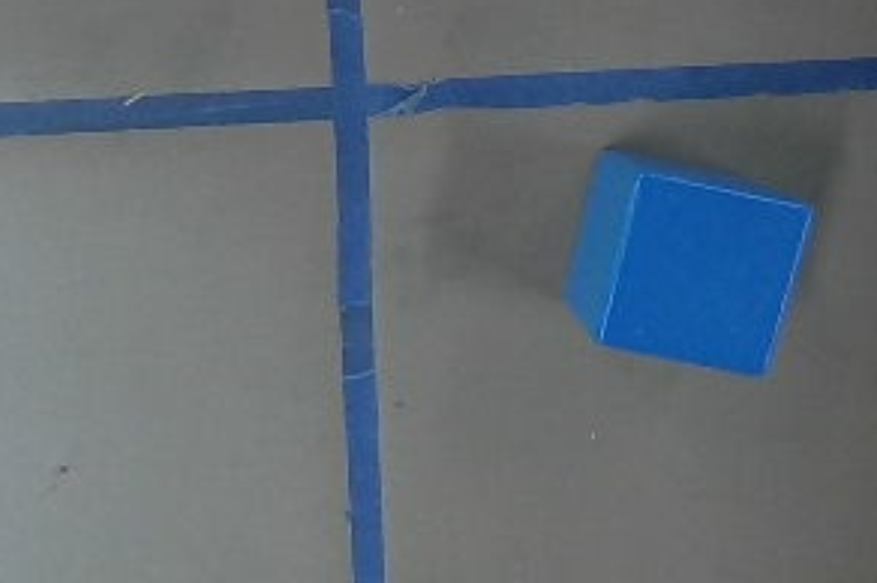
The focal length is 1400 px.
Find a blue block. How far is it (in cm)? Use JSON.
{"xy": [692, 262], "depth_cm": 37.4}
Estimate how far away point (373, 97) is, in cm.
41.3
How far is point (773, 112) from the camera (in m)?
0.416
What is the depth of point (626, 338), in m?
0.378
